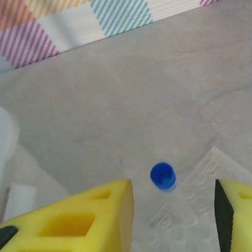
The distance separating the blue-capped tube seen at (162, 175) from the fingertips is eleven centimetres.
